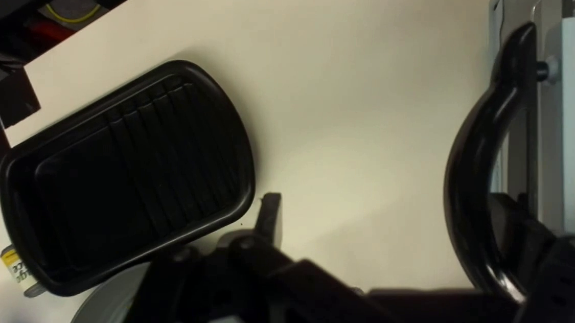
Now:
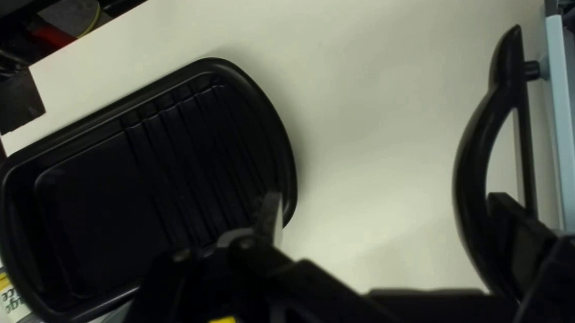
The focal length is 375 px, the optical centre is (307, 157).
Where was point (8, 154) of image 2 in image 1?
[12, 145]
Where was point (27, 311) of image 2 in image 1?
[34, 281]
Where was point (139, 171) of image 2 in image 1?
[123, 162]
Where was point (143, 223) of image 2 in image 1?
[128, 207]
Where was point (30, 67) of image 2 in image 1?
[25, 66]
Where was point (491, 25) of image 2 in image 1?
[440, 23]
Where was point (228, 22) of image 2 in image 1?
[196, 23]
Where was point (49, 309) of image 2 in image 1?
[52, 280]
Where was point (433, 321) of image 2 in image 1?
on the gripper
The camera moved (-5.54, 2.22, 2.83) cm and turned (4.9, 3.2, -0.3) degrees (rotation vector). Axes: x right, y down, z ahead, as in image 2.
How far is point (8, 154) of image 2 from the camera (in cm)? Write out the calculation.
In image 1: (12, 145)
Lens distortion: small
Without the rotation = (12, 145) rotated by (-4.9, -3.2, 0.3) degrees = (-24, 176)
Shift in x = -24 - 8 = -32 px
Pixels from centre = -24 - 307 = -331 px
Depth = (focal length × move right - pixels from centre × move ahead) / shift = (375 × (-5.54) - (-331) × 2.83) / (-32) = (-2077.5 - (-936.73)) / (-32) = -1140.77 / (-32) = 35.6 cm
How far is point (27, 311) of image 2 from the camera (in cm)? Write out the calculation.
In image 1: (34, 281)
Lens distortion: small
Without the rotation = (34, 281) rotated by (-4.9, -3.2, 0.3) degrees = (-10, 323)
Shift in x = -10 - 27 = -37 px
Pixels from centre = -10 - 307 = -317 px
Depth = (focal length × move right - pixels from centre × move ahead) / shift = (375 × (-5.54) - (-317) × 2.83) / (-37) = (-2077.5 - (-897.11)) / (-37) = -1180.39 / (-37) = 31.9 cm
